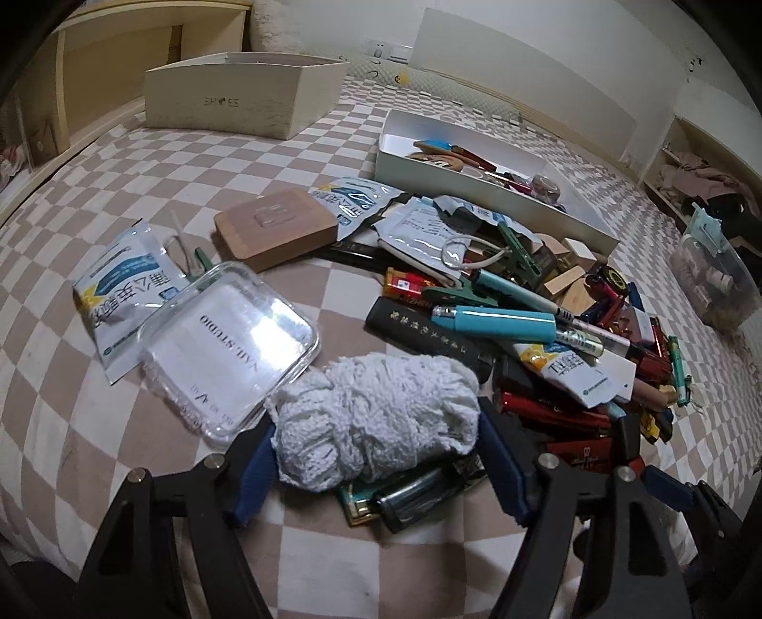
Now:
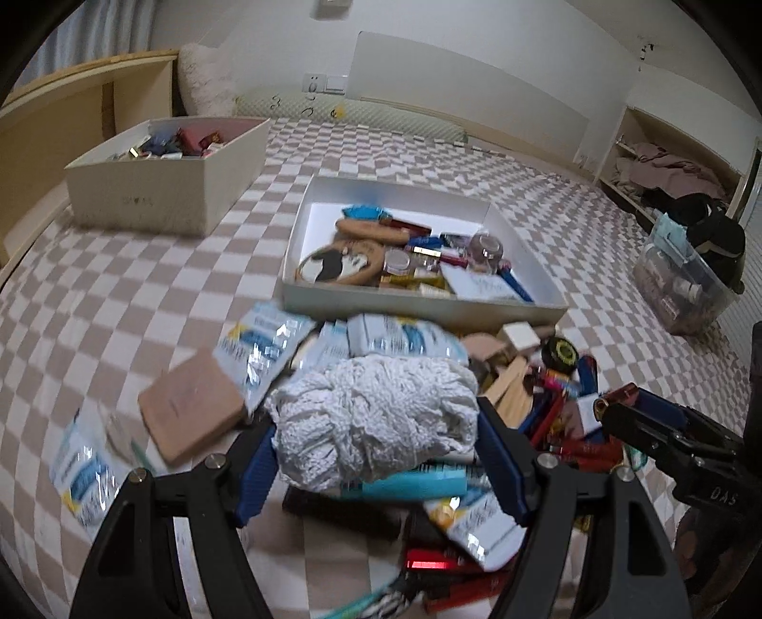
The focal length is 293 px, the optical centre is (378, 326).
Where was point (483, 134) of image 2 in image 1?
[536, 119]
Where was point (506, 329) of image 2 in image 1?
[568, 240]
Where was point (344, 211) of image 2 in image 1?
[417, 141]
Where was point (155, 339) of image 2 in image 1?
[237, 189]
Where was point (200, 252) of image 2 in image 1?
[282, 146]
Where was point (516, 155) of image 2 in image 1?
[567, 143]
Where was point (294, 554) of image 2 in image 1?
hidden
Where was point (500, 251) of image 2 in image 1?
[558, 192]
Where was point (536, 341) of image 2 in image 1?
[593, 258]
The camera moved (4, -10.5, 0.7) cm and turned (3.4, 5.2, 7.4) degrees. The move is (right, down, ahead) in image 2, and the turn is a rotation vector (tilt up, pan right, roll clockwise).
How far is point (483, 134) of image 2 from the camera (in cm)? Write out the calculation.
In image 1: (536, 119)
Lens distortion: too large to triangulate
Depth ≈ 103.7 cm
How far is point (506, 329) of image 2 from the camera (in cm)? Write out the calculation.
In image 1: (568, 240)
Lens distortion: too large to triangulate
Depth ≈ 27.5 cm
